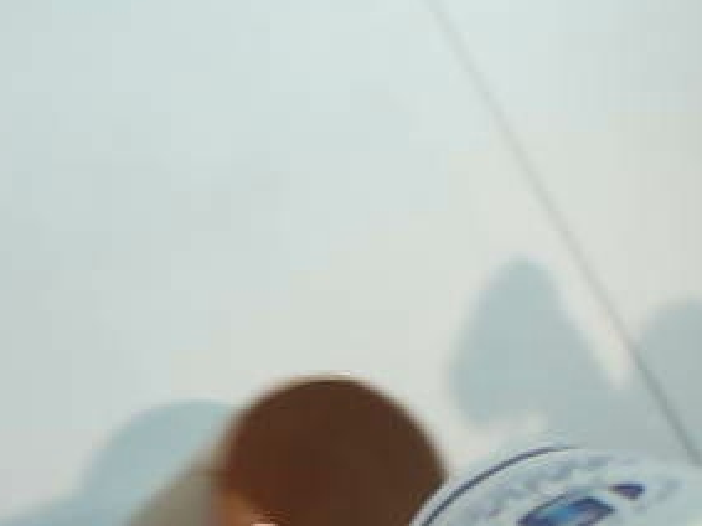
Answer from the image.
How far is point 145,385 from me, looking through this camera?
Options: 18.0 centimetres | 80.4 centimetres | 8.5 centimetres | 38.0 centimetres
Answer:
38.0 centimetres
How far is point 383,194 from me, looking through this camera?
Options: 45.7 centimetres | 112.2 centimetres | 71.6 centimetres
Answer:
45.7 centimetres
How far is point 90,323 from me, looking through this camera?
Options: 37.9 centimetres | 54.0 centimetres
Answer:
37.9 centimetres
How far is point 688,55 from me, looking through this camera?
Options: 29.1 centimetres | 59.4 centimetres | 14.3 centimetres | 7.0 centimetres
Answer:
59.4 centimetres
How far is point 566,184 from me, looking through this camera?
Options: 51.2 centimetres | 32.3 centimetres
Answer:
51.2 centimetres
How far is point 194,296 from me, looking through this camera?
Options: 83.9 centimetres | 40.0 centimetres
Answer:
40.0 centimetres
